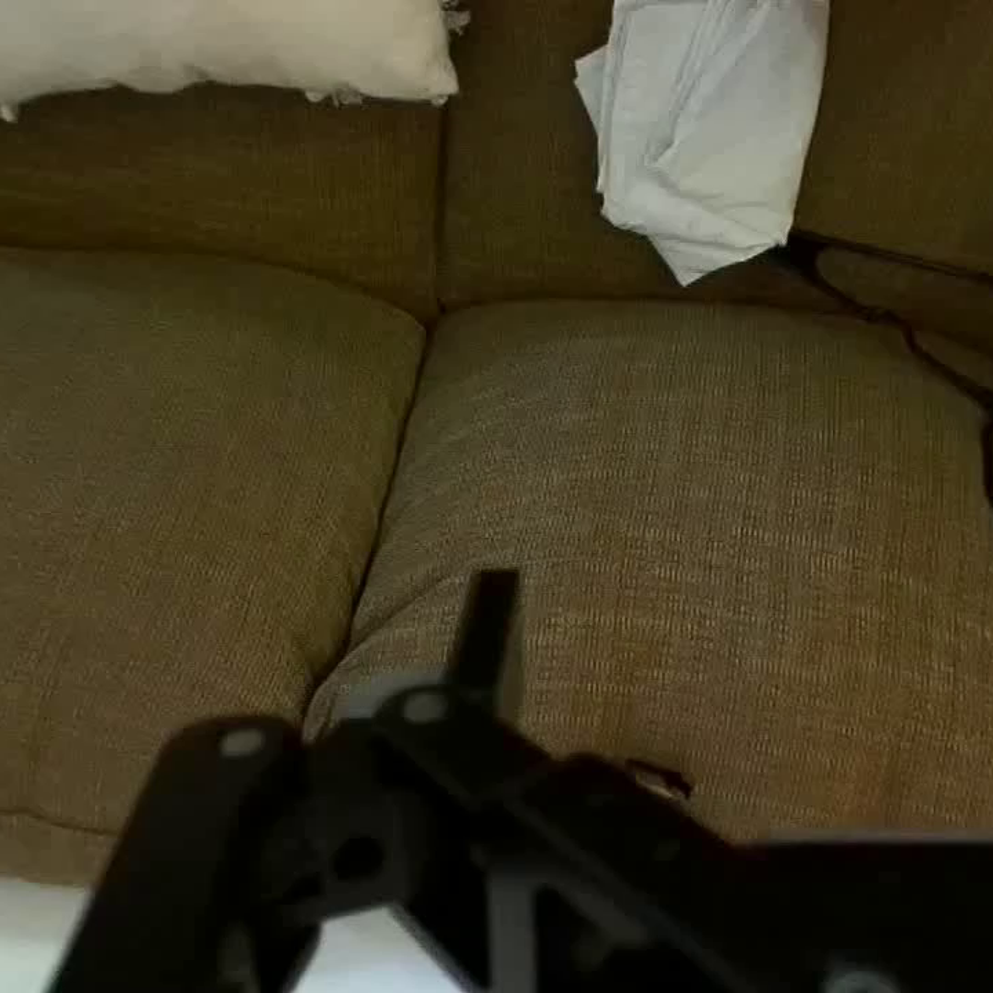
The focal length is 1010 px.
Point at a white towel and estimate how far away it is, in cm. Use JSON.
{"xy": [698, 84], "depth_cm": 70.5}
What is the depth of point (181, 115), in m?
0.803
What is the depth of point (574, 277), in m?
0.865
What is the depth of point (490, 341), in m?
0.843
